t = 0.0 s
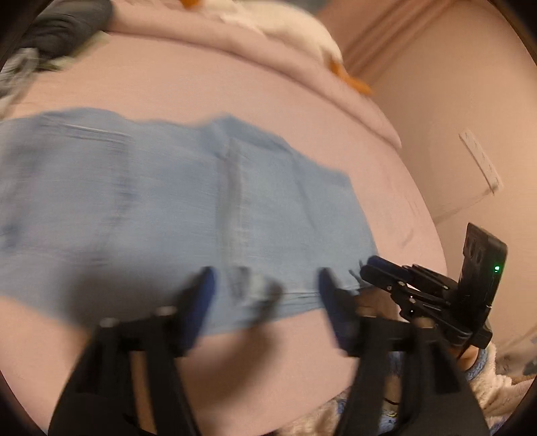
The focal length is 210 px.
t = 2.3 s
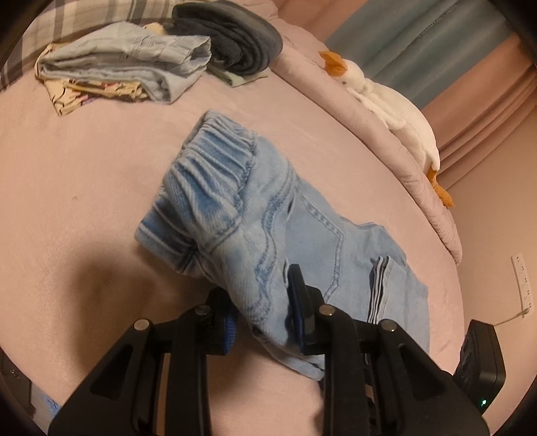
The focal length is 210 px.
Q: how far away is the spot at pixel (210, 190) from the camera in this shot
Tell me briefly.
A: Its depth is about 8.8 centimetres.
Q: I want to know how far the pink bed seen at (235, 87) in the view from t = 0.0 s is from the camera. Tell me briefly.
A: That's 29.4 centimetres.
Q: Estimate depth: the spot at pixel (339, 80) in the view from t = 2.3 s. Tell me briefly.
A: It's roughly 57.6 centimetres from the lens.
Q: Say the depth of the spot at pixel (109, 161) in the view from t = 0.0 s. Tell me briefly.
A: The depth is 12.7 centimetres.
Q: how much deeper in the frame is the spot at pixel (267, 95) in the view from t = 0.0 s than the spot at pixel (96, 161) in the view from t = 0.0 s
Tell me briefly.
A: 21.7 centimetres, approximately.
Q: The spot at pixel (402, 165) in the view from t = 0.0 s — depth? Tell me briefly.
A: Roughly 71.9 centimetres.
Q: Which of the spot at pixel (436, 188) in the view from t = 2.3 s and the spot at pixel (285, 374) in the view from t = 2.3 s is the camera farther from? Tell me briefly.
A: That's the spot at pixel (436, 188) in the view from t = 2.3 s.
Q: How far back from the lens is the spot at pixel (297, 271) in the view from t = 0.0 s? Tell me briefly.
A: 17.5 centimetres from the camera.
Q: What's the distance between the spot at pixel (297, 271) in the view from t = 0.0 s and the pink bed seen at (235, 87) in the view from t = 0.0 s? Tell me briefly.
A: Around 30.4 centimetres.
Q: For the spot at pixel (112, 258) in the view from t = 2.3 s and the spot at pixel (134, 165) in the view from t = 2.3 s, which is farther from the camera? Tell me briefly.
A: Looks like the spot at pixel (134, 165) in the view from t = 2.3 s.
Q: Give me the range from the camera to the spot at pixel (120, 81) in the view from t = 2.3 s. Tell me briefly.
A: Close to 14.5 centimetres.
